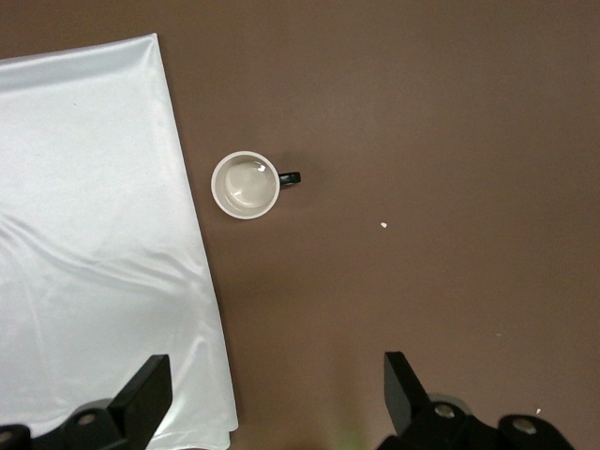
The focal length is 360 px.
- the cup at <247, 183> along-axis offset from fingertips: 43.5 cm
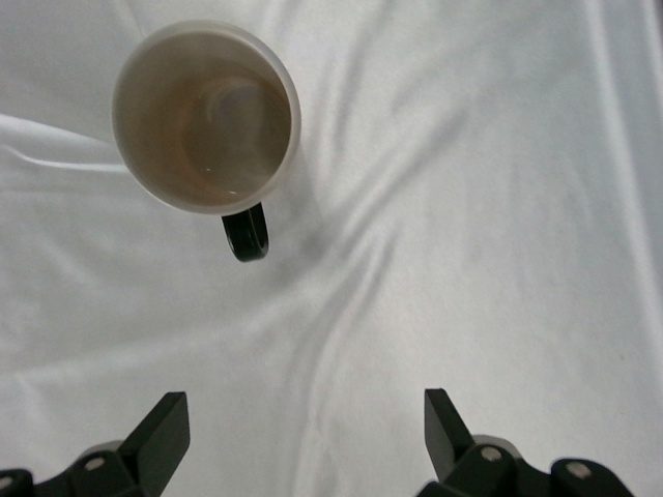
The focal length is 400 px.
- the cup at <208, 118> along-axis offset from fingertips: 11.6 cm
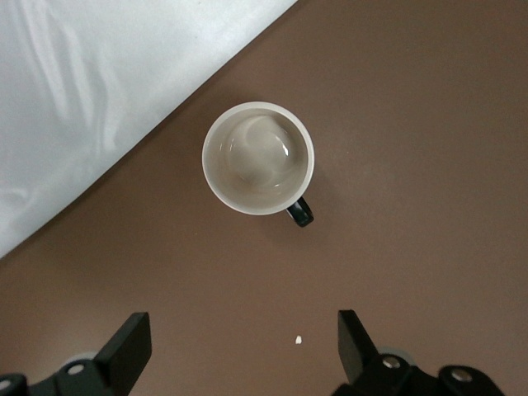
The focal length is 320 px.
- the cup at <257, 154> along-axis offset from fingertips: 19.6 cm
